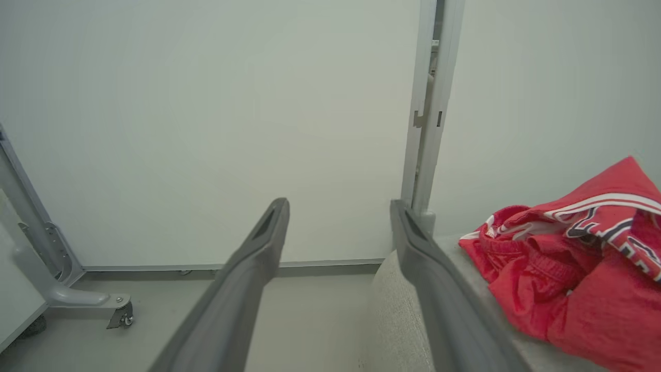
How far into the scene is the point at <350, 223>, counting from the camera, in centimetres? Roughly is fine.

roughly 70 cm

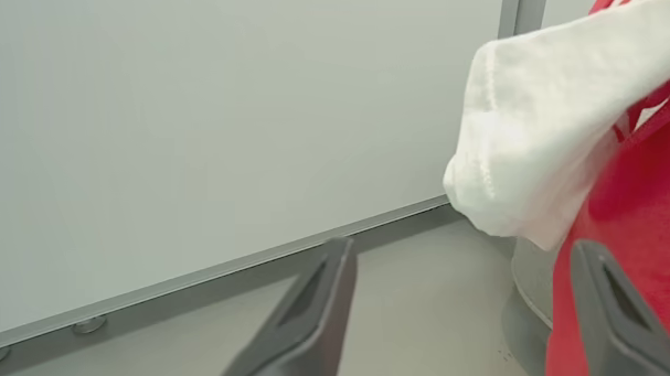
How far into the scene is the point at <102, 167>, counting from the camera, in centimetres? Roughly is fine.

roughly 61 cm

